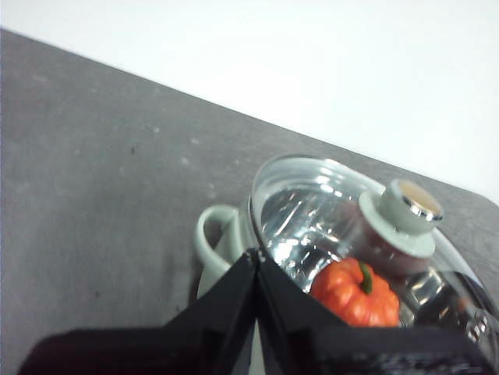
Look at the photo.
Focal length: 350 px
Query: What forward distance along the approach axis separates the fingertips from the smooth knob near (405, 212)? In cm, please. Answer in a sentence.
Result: In the gripper's forward direction, the gap from the tips to the smooth knob near (405, 212) measures 12.5 centimetres.
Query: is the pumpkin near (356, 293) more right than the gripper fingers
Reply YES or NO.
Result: YES.
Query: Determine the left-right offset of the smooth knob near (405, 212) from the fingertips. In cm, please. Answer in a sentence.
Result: The lateral move that lines the hand up with the smooth knob near (405, 212) is 11.1 centimetres right.
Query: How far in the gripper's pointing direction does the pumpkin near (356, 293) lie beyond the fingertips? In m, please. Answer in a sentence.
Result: In the pointing direction, the distance still to close between the jaws and the pumpkin near (356, 293) is 0.131 metres.
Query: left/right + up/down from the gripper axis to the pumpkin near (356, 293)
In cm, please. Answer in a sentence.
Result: In the tool frame, pointing the fingers straight at the pumpkin near (356, 293) calls for a shift of 8.4 centimetres right and 11.3 centimetres down.
